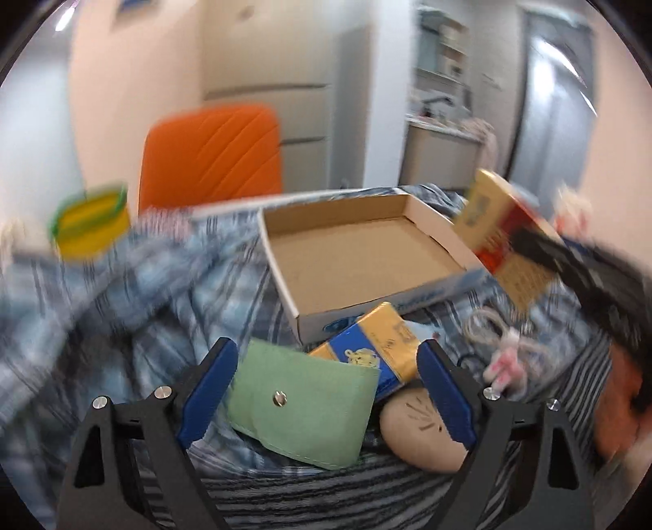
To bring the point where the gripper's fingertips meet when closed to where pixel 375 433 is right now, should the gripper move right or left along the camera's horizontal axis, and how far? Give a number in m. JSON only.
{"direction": "right", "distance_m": 0.033}

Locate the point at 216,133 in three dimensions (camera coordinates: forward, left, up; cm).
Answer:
(42.1, 22.0, 28.2)

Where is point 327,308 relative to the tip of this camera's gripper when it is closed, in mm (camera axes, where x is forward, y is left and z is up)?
(112, -3, -1)

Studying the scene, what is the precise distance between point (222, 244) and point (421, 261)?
263 millimetres

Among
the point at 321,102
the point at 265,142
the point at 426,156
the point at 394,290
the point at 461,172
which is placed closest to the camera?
the point at 394,290

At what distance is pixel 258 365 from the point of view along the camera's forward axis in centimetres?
16.6

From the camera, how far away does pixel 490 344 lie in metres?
0.199

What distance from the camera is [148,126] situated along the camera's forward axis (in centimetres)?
99.1

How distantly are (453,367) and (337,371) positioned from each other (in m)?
0.086

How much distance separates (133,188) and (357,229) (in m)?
1.558

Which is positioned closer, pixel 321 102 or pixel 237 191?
pixel 237 191

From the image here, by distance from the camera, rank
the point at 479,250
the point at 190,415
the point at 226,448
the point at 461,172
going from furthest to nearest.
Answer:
the point at 461,172 → the point at 479,250 → the point at 226,448 → the point at 190,415

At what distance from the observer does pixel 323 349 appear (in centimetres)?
16.7

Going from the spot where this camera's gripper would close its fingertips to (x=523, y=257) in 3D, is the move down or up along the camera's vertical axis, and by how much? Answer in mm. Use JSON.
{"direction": "up", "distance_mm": 44}

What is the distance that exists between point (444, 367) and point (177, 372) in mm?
196

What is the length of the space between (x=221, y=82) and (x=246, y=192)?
64.5cm

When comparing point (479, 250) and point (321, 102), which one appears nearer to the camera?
point (479, 250)

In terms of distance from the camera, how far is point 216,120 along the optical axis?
41.2cm

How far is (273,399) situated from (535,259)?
0.191 m

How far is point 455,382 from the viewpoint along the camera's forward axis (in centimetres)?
7.3

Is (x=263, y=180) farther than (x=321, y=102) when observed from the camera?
No

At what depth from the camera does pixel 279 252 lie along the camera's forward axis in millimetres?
307

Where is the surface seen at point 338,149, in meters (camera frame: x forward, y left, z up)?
(1.463, -0.087, 0.785)

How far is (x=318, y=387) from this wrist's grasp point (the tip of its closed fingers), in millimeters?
42

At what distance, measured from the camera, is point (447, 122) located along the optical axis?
1.576 m

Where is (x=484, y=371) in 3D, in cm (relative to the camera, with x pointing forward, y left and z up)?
(16.6, -13.3, -8.3)

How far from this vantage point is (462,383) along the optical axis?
71mm
